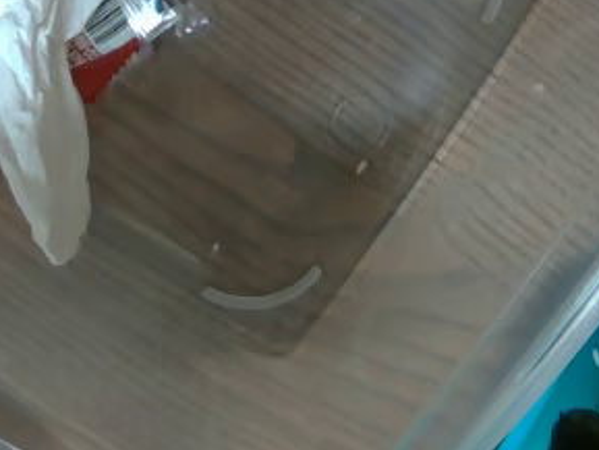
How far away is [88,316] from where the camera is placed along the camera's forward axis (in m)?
0.218

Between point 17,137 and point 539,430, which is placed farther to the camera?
point 539,430

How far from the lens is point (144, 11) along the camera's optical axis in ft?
0.640

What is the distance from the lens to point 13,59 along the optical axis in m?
0.153

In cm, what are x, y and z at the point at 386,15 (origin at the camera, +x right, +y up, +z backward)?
(2.6, 6.3, -20.3)

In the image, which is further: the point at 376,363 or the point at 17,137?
the point at 376,363

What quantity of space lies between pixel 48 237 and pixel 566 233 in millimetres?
156

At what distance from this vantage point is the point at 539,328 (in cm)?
22.5

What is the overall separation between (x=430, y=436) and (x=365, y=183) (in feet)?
0.288

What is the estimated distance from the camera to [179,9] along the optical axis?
0.654 feet

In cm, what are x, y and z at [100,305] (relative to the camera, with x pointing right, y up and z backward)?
(-6.6, -2.7, -21.8)

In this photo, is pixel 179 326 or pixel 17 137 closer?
pixel 17 137

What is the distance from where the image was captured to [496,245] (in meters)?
0.219

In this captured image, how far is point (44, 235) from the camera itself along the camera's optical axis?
0.156m

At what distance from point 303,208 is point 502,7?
3.33 inches

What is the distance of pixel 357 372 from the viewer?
22.6 cm

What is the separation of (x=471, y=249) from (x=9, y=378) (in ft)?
0.521

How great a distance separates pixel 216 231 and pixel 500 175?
0.295ft

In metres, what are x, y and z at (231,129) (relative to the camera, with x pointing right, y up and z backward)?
(-0.022, 0.030, -0.208)

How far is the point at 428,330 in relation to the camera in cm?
22.4

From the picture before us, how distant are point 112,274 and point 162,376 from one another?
0.125 ft
